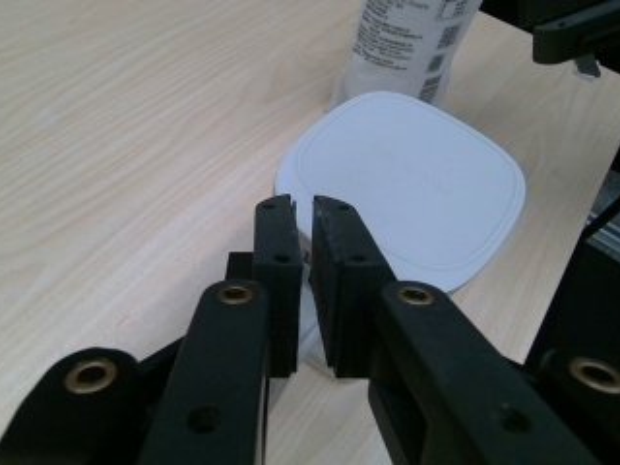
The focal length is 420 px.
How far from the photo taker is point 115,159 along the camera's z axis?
0.898 feet

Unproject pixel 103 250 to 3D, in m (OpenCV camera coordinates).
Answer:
(-0.120, 0.011, 0.235)

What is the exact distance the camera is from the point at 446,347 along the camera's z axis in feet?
0.20

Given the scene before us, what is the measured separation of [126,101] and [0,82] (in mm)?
96

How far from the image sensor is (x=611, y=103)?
1.370 feet

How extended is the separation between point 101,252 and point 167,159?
0.266 feet

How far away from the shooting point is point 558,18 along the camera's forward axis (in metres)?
0.22

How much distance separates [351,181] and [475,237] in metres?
0.04

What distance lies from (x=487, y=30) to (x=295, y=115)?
268mm

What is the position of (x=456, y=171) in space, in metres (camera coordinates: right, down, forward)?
(0.051, -0.021, 0.152)

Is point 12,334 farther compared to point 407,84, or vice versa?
point 407,84

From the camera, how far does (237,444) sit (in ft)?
0.15

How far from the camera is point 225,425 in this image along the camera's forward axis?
49mm

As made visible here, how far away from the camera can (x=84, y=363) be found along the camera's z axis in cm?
5.8

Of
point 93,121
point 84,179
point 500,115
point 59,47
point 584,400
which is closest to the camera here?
point 584,400

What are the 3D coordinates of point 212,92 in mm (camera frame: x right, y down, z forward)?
(-78, -112, 329)

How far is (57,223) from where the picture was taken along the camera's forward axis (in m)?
0.24

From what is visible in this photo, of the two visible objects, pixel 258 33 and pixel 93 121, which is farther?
pixel 258 33

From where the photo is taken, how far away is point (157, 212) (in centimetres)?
25.7

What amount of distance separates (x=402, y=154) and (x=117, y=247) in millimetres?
173

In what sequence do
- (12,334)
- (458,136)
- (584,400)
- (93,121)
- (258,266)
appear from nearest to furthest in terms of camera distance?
(584,400)
(258,266)
(458,136)
(12,334)
(93,121)

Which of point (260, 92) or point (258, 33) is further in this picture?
point (258, 33)

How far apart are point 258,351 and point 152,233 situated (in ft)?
0.68
